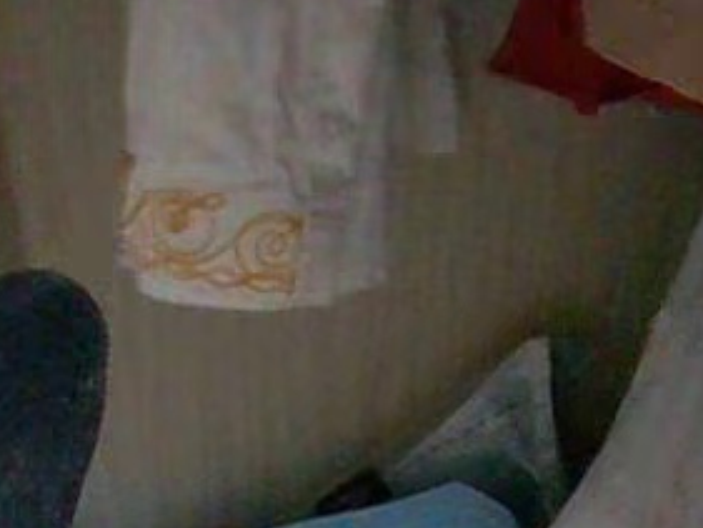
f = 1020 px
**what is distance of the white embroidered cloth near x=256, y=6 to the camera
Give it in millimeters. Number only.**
320

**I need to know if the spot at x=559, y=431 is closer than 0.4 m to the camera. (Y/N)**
N.

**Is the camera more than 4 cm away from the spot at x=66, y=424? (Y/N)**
Y.

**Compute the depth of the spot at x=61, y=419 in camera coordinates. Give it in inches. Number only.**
3.3

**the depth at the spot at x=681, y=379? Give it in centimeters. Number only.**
41.2

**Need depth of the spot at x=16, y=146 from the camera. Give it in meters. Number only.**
0.542

